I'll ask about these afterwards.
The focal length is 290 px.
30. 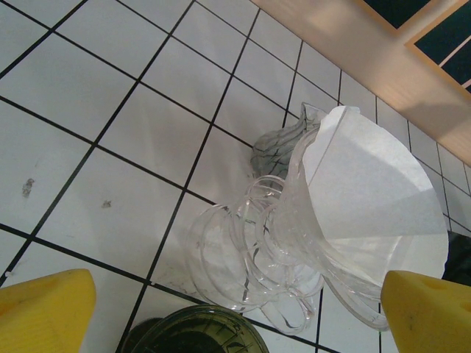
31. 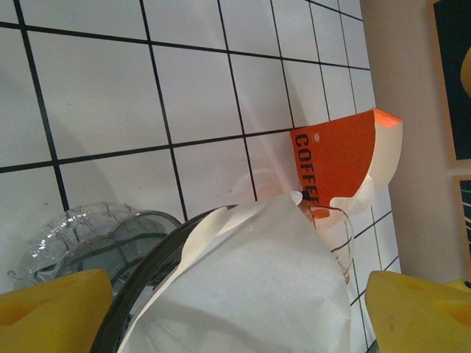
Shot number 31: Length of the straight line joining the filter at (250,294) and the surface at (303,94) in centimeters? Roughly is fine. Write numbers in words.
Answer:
Thirty-seven centimetres.
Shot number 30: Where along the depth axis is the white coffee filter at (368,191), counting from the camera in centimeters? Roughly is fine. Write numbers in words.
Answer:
Nineteen centimetres.
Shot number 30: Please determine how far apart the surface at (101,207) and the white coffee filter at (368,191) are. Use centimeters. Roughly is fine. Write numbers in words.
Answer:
Twenty-two centimetres.
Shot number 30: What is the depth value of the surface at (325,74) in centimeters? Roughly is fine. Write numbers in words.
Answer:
Fifty-four centimetres.
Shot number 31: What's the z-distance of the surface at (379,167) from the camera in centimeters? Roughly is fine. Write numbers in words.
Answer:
Thirty-three centimetres.
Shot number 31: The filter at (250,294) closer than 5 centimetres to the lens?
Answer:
No.
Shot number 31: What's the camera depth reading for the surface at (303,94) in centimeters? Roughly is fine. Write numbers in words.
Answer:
Forty-three centimetres.
